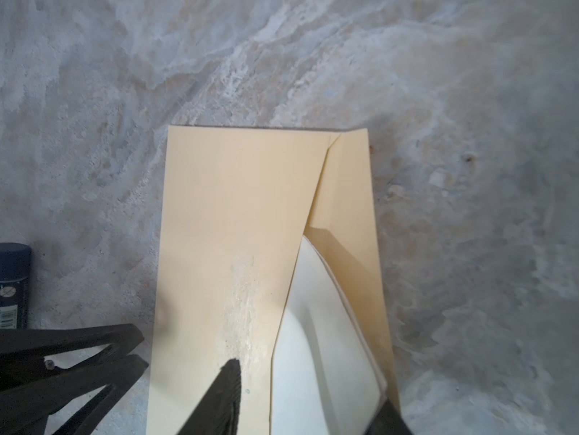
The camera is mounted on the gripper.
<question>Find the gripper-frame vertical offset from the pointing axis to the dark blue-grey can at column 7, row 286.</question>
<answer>down by 45 mm</answer>
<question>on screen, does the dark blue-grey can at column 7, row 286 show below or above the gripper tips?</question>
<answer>above</answer>
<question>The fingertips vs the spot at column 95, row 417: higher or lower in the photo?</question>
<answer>higher</answer>
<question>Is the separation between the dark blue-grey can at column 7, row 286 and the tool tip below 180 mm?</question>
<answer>no</answer>
